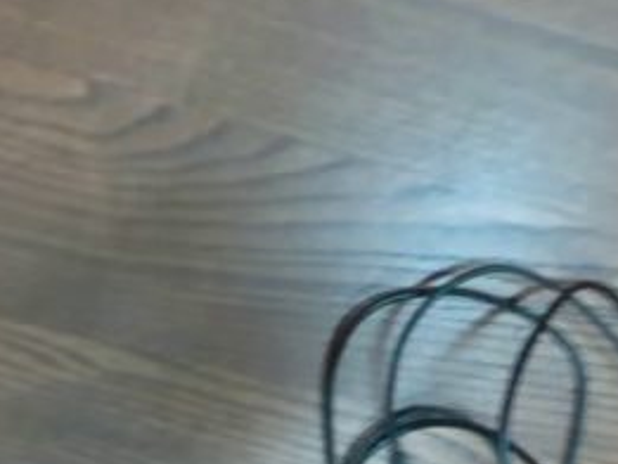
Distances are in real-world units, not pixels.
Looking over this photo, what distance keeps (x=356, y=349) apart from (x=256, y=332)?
5.1 centimetres

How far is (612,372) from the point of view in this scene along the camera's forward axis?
390mm

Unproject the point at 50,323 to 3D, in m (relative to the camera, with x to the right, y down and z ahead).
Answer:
(-0.127, 0.046, 0.387)

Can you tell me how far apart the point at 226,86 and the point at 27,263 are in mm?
131

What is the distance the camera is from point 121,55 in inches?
15.40

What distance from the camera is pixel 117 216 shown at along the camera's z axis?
389 millimetres

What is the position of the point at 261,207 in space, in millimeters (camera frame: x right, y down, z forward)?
(-23, -12, 390)

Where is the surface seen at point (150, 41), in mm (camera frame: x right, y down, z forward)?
(-77, -92, 391)

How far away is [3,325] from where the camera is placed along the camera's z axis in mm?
386

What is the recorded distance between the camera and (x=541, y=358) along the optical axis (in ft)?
1.279

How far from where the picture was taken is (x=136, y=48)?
1.284 ft

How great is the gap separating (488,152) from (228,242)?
14.0 cm

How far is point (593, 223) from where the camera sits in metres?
0.392

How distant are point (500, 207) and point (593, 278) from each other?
0.062 m

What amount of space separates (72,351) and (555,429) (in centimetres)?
25.0

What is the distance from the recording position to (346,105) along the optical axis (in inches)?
15.43

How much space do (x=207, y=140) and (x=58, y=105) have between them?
7.4 cm

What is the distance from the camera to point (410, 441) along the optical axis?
0.388m
